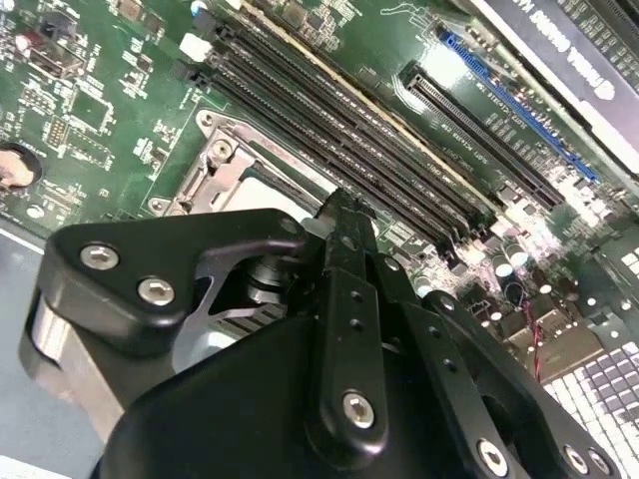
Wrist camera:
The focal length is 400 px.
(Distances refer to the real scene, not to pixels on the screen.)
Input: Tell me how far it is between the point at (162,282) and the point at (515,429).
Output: about 8.2 cm
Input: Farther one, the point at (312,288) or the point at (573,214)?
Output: the point at (573,214)
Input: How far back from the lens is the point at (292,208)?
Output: about 18.8 cm
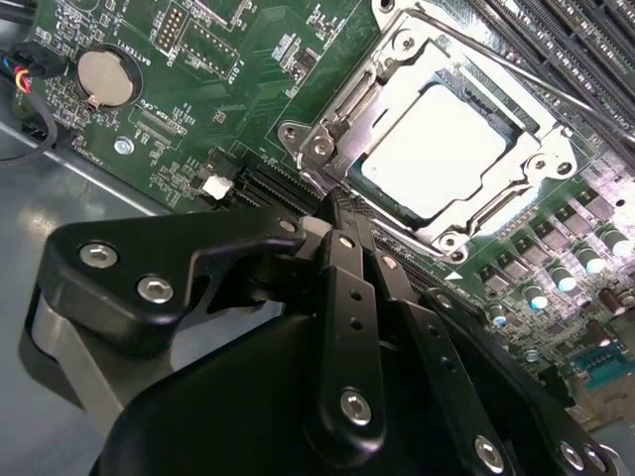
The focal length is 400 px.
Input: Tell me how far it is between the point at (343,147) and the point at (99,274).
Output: about 10.3 cm
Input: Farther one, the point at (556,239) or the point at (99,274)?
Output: the point at (556,239)
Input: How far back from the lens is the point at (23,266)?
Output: about 18.3 cm
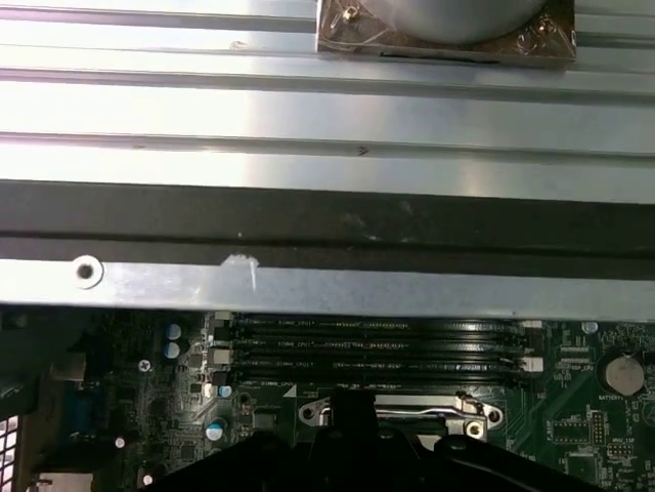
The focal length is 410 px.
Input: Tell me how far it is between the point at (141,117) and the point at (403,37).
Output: about 16.4 cm
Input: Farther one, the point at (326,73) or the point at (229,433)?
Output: the point at (326,73)
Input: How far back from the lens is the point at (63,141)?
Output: about 23.9 cm
